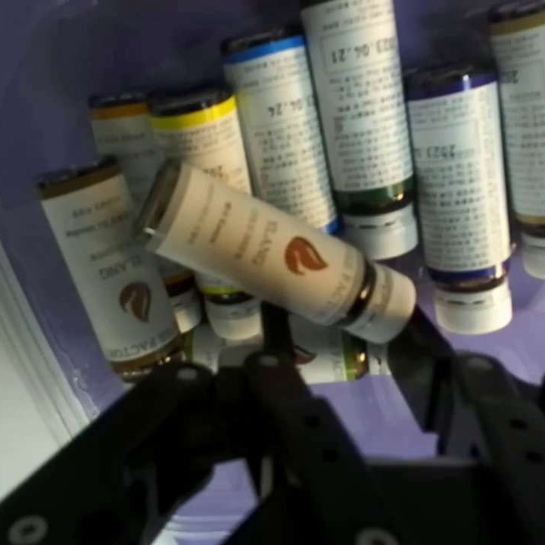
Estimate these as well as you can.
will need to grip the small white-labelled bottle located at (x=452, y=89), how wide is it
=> 0.9 inches
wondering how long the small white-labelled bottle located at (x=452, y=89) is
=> 3.1 inches
